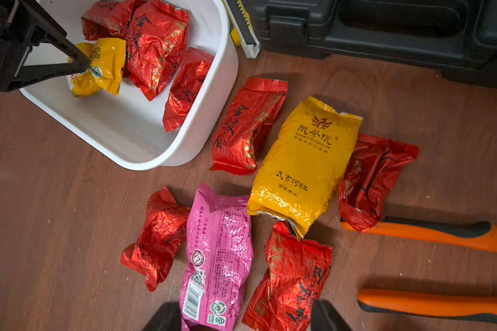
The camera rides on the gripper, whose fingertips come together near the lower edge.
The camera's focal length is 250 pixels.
What forward distance along the gripper's axis separates the fingertips from the pink sachet near (x=218, y=223)? Close to 4.7 inches.
Could you work out how far sideways the hand must move to line up with the storage box near (x=118, y=125)? I'd say 6.3 inches left.
Should the TCP slide left or right to align with the pink sachet near (x=218, y=223)? It's left for the pink sachet near (x=218, y=223).
From the camera, how far is the storage box near (x=118, y=125)? The camera is 12.0 inches from the storage box near (x=118, y=125).
